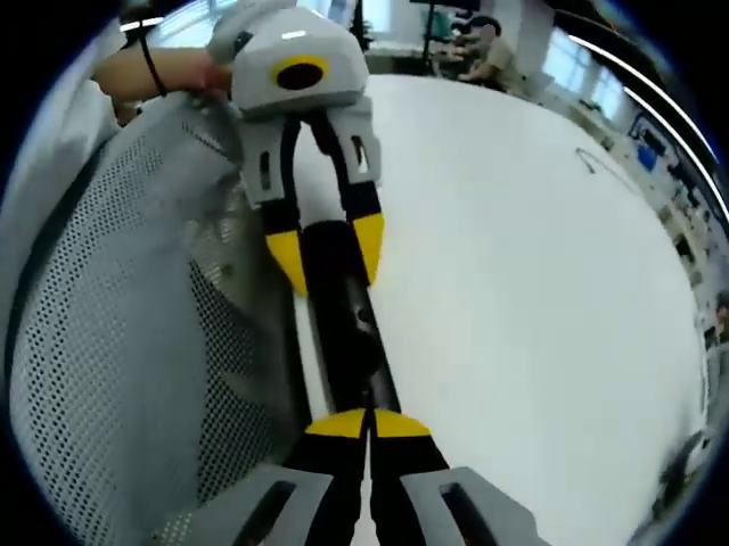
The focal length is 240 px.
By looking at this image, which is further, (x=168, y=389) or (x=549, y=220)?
(x=549, y=220)

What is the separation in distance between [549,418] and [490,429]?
5.7 centimetres

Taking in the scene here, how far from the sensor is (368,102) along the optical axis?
0.127 metres

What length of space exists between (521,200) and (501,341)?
0.592ft

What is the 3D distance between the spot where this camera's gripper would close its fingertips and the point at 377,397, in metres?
0.009

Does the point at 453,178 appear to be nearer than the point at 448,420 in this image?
No

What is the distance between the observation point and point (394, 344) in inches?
6.11

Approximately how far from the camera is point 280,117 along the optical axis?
0.121m

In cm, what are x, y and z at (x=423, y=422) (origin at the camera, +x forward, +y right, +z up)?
(13.2, 3.6, -8.2)

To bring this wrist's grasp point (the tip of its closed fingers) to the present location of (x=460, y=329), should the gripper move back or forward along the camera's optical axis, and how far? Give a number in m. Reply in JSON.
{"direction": "forward", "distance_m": 0.032}

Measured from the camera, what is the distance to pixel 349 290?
0.147 m

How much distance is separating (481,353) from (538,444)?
0.091 m

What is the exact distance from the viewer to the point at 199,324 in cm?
15.3

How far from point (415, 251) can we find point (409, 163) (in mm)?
130

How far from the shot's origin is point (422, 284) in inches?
6.89

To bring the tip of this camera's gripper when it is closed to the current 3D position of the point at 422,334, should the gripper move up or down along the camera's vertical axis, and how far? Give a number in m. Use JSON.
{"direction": "up", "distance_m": 0.026}

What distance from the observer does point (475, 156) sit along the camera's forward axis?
0.263 meters

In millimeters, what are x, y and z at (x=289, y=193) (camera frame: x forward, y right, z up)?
(138, -47, 61)

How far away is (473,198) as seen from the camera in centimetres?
22.1

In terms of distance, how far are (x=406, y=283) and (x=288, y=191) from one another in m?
0.104

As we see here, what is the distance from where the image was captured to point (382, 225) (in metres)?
0.144

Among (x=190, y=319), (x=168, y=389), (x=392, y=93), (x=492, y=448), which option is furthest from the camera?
(x=392, y=93)

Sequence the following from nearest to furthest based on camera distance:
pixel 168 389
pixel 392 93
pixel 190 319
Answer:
1. pixel 168 389
2. pixel 190 319
3. pixel 392 93

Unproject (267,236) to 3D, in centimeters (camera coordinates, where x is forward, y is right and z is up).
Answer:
(13.5, -5.9, 3.3)

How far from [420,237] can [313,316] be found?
0.110 m

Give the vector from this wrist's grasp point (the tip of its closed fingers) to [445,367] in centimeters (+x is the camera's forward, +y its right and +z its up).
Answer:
(2.0, 4.2, 0.5)

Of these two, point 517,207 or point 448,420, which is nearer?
point 448,420
